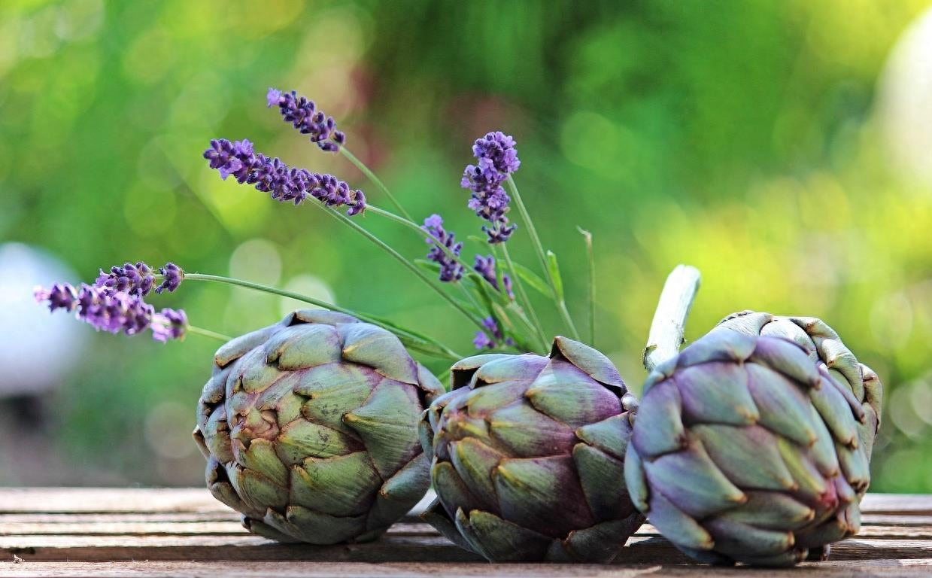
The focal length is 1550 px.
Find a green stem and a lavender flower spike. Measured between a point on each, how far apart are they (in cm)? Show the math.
Green stem: at (320, 305), depth ~ 61.5 cm
Lavender flower spike: at (280, 176), depth ~ 57.3 cm
Gap in the image plane ~ 4.9 cm
Depth gap = 61.5 - 57.3 = 4.2 cm
Straight-line distance = sqrt(gap in the image plane**2 + depth gap**2) = sqrt(4.9**2 + 4.2**2) = 6.5 cm
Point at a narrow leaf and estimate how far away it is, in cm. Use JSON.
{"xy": [591, 282], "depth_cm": 62.5}
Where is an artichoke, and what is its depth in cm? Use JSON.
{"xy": [755, 443], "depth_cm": 48.0}
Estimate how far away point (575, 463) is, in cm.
51.4
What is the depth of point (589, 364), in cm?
53.3
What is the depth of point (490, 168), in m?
0.572
